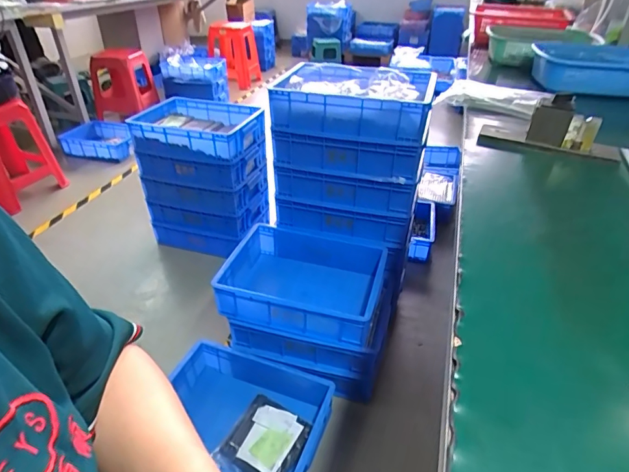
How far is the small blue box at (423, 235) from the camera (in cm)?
174.8
